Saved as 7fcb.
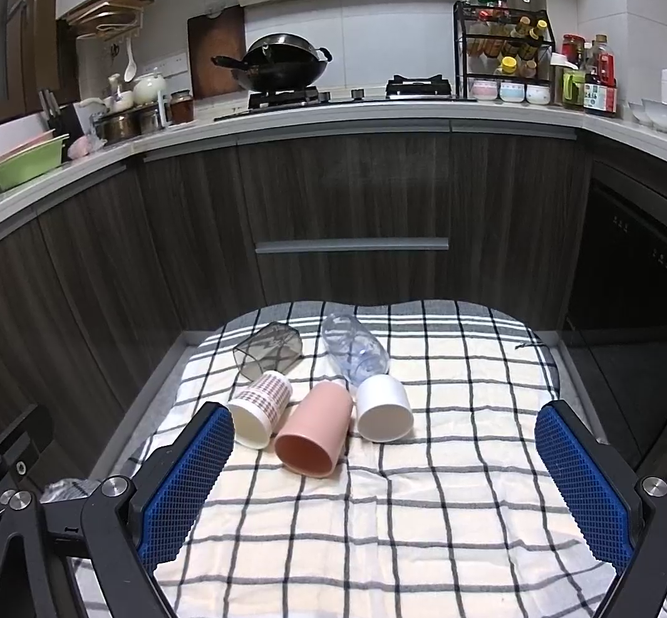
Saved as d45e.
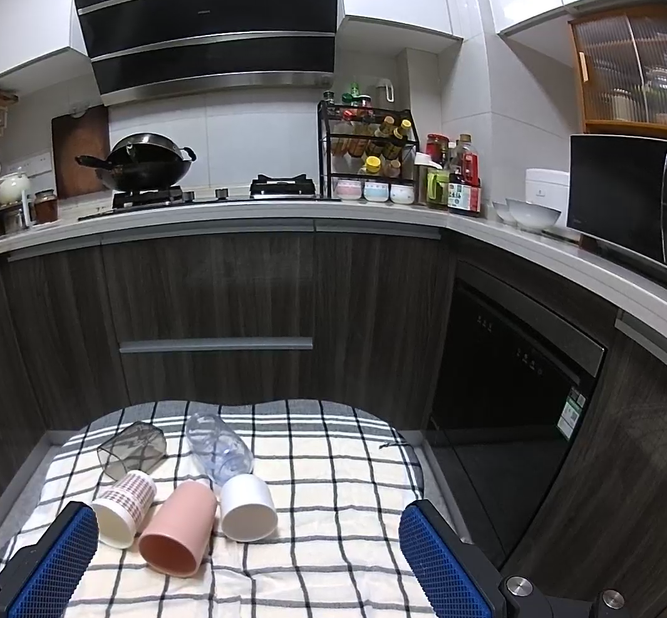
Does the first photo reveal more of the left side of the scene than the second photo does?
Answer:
Yes.
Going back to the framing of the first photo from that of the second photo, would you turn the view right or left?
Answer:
Left.
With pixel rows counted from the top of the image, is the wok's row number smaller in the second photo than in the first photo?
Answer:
No.
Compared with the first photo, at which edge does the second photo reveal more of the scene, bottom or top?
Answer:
Top.
